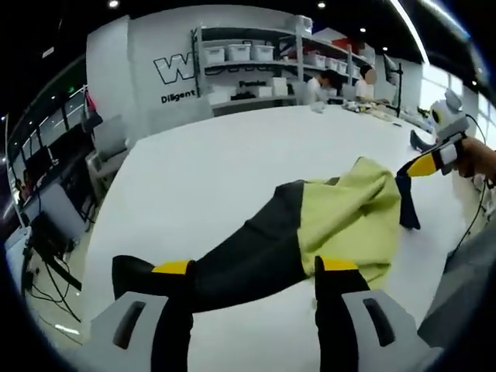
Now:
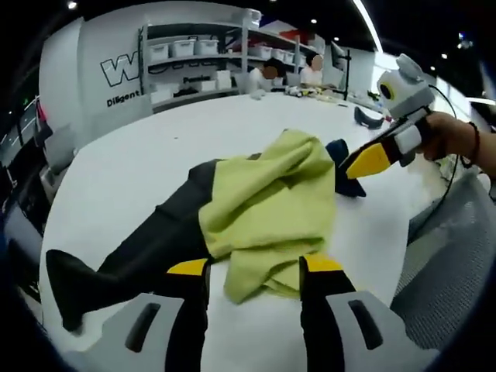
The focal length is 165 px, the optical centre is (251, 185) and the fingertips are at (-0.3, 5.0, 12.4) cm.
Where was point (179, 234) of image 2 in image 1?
[275, 252]
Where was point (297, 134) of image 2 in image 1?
[371, 165]
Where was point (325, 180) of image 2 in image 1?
[393, 211]
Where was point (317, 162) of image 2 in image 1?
[389, 195]
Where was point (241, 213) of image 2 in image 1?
[329, 237]
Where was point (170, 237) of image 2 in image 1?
[266, 254]
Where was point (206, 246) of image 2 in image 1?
[302, 265]
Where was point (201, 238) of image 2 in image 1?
[298, 257]
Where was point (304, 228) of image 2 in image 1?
[377, 254]
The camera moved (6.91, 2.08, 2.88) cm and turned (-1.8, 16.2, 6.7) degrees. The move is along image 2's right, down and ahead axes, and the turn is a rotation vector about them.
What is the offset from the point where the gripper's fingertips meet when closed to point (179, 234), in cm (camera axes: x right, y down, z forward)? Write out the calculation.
Match in image 1: (275, 252)
Lens distortion: too large to triangulate
Depth by eye ≈ 17.1 cm
Right of the camera ≈ -8.3 cm
Down from the camera ≈ 5.6 cm
From the fingertips = (right, down, depth) − fingertips = (-8.3, 5.6, 17.1) − (-0.3, 5.0, 12.4) = (-8.0, 0.6, 4.7) cm
Would closing now pinch that exact spot? no
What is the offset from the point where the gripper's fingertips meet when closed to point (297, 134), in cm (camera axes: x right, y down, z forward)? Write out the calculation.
Match in image 1: (371, 165)
Lens distortion: too large to triangulate
Depth by eye ≈ 28.4 cm
Right of the camera ≈ 8.4 cm
Down from the camera ≈ -9.4 cm
From the fingertips = (right, down, depth) − fingertips = (8.4, -9.4, 28.4) − (-0.3, 5.0, 12.4) = (8.7, -14.4, 16.0) cm
Would closing now pinch that exact spot? no
